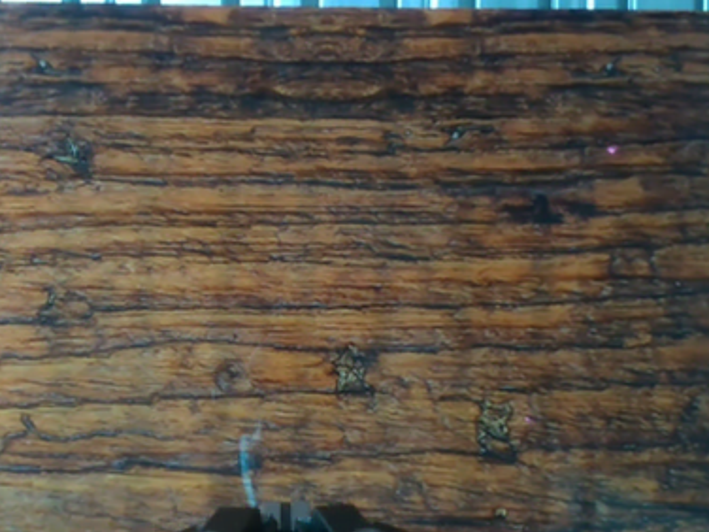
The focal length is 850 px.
Q: How distant is the spot at column 240, row 431 from the spot at column 636, row 470, in mm? Roughly is fine.
A: 208
Q: Say the depth of the spot at column 483, row 440. Use mm. Roughly is fine.
A: 450
Q: Range to the spot at column 636, row 470, in mm? Roughly is fine.
A: 455
Q: Please report the distance between the lens and the spot at column 389, row 55. Use mm. Roughly is fine.
A: 458
